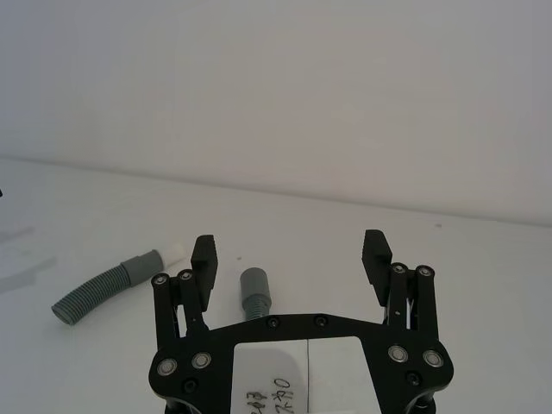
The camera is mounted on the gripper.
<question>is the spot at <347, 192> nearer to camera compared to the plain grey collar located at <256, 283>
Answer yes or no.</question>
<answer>no</answer>
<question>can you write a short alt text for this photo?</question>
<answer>a black two-fingered gripper is held open over a white surface with grey tubing on it.</answer>
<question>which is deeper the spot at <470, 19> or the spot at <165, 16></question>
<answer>the spot at <165, 16></answer>
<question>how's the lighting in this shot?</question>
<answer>it's fairly dim and soft, with the white surfaces looking a bit grey.</answer>
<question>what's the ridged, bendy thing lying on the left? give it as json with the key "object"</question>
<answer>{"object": "corrugated hose"}</answer>
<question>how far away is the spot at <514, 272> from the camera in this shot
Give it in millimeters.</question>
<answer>394 millimeters</answer>
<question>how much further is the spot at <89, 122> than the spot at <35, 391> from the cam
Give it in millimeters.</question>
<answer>258 millimeters</answer>
